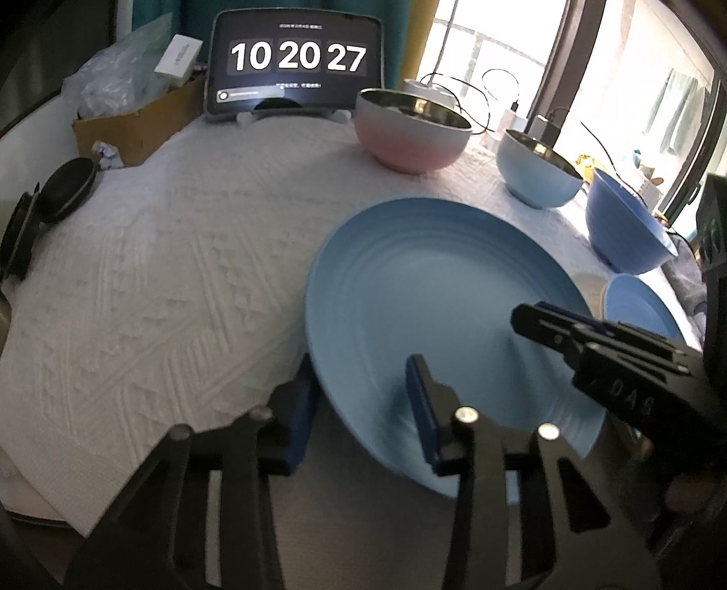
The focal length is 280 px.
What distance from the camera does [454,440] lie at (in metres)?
0.069

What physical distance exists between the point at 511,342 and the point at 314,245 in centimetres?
13.9

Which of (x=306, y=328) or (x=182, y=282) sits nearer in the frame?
(x=306, y=328)

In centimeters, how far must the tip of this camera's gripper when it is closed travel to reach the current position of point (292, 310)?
4.6

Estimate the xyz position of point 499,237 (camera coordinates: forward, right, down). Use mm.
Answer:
(195, 107, -44)

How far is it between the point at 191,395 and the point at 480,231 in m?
0.215

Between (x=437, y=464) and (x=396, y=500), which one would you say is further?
(x=396, y=500)

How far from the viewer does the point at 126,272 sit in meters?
0.135

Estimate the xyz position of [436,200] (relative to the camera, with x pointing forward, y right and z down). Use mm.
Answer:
(189, 55, -68)

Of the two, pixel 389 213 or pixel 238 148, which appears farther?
pixel 238 148

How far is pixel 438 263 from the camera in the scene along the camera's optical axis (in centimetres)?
18.3

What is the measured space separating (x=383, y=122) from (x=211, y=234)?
6.40 inches

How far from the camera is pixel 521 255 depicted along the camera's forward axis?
191mm

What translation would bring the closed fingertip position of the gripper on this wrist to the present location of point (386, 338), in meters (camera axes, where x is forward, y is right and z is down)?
(0.010, 0.013, -0.012)

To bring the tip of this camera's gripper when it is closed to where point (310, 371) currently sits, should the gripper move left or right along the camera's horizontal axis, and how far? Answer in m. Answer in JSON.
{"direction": "left", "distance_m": 0.020}

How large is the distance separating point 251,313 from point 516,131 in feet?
1.206

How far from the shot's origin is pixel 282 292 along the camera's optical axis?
15.0 cm

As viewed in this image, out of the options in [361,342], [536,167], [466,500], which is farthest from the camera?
[536,167]

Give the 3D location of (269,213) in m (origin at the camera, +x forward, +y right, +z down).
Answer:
(0.187, -0.066, -0.057)

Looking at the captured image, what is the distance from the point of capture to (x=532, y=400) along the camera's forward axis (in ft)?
0.428

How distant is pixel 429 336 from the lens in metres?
0.147

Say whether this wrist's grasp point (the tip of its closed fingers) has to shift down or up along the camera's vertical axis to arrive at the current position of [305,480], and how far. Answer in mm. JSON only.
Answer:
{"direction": "down", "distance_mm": 43}

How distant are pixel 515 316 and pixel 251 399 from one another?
0.491 feet

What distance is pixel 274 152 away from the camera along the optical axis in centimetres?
24.3

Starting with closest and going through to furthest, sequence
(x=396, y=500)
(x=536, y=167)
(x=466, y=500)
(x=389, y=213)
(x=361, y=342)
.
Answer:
(x=466, y=500)
(x=396, y=500)
(x=361, y=342)
(x=389, y=213)
(x=536, y=167)

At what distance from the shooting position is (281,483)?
9.3cm

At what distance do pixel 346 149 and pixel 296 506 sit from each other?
30.2 centimetres
